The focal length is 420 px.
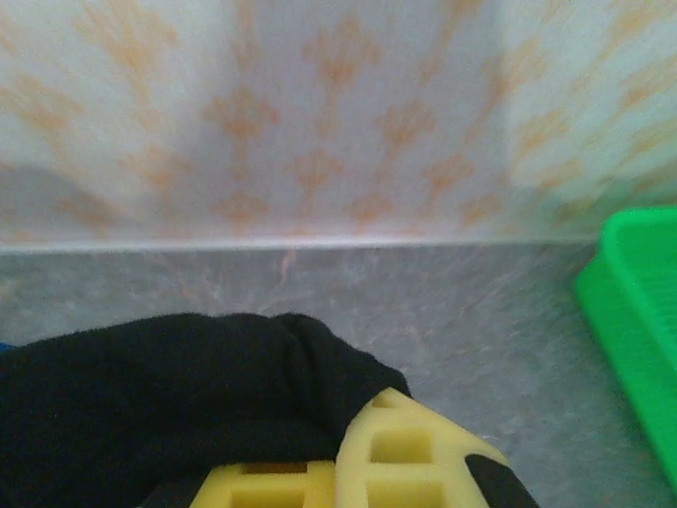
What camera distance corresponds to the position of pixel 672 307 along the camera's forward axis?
53.6 centimetres

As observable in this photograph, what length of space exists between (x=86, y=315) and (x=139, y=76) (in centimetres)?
22.7

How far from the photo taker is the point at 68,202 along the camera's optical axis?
386mm

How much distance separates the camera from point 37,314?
0.378 metres

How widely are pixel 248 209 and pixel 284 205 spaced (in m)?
0.038

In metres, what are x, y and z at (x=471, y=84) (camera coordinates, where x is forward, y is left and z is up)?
(0.340, -0.113, 0.140)

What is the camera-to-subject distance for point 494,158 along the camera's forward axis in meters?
0.427

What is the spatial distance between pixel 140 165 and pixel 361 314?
25.6 centimetres

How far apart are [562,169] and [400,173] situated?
19.3cm

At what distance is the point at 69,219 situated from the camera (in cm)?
40.6

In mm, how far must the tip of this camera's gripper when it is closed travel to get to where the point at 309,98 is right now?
284

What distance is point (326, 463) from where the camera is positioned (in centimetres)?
6.3

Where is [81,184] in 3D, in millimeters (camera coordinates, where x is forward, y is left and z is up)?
(369, 225, 63)

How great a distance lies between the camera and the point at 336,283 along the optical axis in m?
0.455

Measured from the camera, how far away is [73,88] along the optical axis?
0.952ft

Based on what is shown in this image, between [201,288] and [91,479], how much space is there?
1.223 ft

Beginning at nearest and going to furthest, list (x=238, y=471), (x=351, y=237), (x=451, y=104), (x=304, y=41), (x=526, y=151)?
(x=238, y=471) → (x=304, y=41) → (x=451, y=104) → (x=526, y=151) → (x=351, y=237)

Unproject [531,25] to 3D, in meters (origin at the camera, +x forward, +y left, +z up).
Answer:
(0.301, -0.145, 0.167)

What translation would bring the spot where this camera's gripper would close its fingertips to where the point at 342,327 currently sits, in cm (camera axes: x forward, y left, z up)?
(33.7, -0.8, -4.0)

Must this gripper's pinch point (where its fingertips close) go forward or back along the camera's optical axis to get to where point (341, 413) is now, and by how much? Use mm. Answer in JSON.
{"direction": "back", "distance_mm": 17}

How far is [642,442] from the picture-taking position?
0.432 m

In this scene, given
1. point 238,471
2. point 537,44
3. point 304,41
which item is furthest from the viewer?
point 537,44

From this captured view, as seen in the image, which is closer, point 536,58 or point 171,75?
point 171,75

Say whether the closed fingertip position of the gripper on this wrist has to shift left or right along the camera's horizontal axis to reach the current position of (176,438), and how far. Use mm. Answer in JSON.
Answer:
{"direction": "left", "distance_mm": 27}

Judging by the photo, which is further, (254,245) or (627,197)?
(627,197)

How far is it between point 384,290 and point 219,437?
1.320 ft
